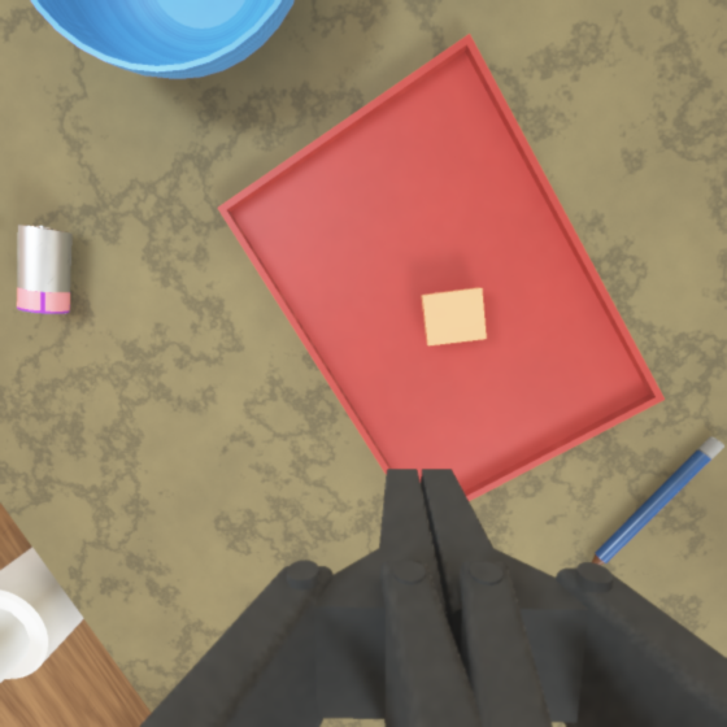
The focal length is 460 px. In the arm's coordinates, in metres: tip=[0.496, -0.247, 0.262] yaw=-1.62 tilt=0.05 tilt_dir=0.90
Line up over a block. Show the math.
Block: at (453, 316)
Going straight down, the gripper lands at: (402, 349)
Offset right in the picture ≈ 0.036 m
Offset up in the picture ≈ 0.028 m
Picture right, in the arm's axes = (cos(yaw), sin(yaw)) = (cos(-1.62), sin(-1.62)) = (-0.049, -0.999)
Picture up, in the arm's axes = (-sin(yaw), cos(yaw)) = (0.999, -0.049)
Move = offset right × picture right + offset up × picture up = 0.036 × (-0.049, -0.999) + 0.028 × (0.999, -0.049) = (0.026, -0.037) m
Goal = tip + move = (0.496, -0.247) + (0.026, -0.037) = (0.522, -0.284) m
Length of the move = √(0.026² + (-0.037)²) = 0.045 m
Lined up before the move (within 0.02 m)? 0.045 ≥ 0.02, so no
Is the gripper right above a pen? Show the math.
Pen: at (658, 500)
Going straight down, the gripper lands at: (402, 349)
Offset right in the picture ≈ 0.196 m
Offset up in the picture ≈ -0.116 m
Picture right, in the arm's axes = (cos(yaw), sin(yaw)) = (cos(-1.62), sin(-1.62)) = (-0.049, -0.999)
Picture up, in the arm's axes = (-sin(yaw), cos(yaw)) = (0.999, -0.049)
Move = offset right × picture right + offset up × picture up = 0.196 × (-0.049, -0.999) + (-0.116) × (0.999, -0.049) = (-0.125, -0.190) m
Goal = tip + move = (0.496, -0.247) + (-0.125, -0.190) = (0.371, -0.437) m
Length of the move = √((-0.125)² + (-0.190)²) = 0.227 m
Lined up (within 0.02 m)? 0.227 ≥ 0.02, so no
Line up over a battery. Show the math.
Battery: at (43, 270)
Going straight down, the gripper lands at: (402, 349)
Offset right in the picture ≈ -0.259 m
Offset up in the picture ≈ 0.062 m
Picture right, in the arm's axes = (cos(yaw), sin(yaw)) = (cos(-1.62), sin(-1.62)) = (-0.049, -0.999)
Picture up, in the arm's axes = (-sin(yaw), cos(yaw)) = (0.999, -0.049)
Move = offset right × picture right + offset up × picture up = -0.259 × (-0.049, -0.999) + 0.062 × (0.999, -0.049) = (0.075, 0.256) m
Goal = tip + move = (0.496, -0.247) + (0.075, 0.256) = (0.571, 0.009) m
Length of the move = √(0.075² + 0.256²) = 0.267 m
Lined up before the move (within 0.02 m)? 0.267 ≥ 0.02, so no
